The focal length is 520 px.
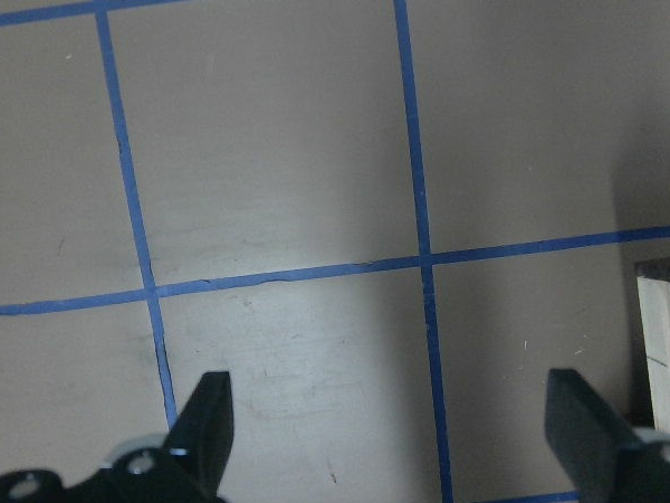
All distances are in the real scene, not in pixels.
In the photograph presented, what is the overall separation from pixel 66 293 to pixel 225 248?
14.6 cm

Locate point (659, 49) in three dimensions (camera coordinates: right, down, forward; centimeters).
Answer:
(27.2, -16.9, 42.3)

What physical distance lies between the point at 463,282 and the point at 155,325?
27.1 cm

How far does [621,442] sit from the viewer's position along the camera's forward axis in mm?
100

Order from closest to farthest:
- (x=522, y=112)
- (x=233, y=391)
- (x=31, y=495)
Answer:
(x=31, y=495) < (x=522, y=112) < (x=233, y=391)

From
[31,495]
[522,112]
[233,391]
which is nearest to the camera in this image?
[31,495]

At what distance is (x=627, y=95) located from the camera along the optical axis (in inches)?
16.82

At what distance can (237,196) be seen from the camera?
44.5 centimetres

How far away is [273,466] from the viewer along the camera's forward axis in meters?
0.464

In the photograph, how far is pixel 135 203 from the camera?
17.62 inches

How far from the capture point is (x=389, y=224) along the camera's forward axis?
0.442 metres

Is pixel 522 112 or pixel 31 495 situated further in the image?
pixel 522 112

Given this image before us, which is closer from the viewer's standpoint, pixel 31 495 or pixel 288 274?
pixel 31 495

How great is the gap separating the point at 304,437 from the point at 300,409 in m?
0.026

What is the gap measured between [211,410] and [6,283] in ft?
1.409

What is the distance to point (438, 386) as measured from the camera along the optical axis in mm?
453

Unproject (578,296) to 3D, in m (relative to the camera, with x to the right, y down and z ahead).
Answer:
(0.211, 0.039, 0.442)

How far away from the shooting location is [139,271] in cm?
45.4

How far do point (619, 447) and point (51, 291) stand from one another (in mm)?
471

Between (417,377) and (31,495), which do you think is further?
(417,377)

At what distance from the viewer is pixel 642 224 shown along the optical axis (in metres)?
0.436

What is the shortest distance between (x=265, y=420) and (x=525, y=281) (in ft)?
0.849

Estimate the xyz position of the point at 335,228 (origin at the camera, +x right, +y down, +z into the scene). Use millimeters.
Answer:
(1, -20, 444)
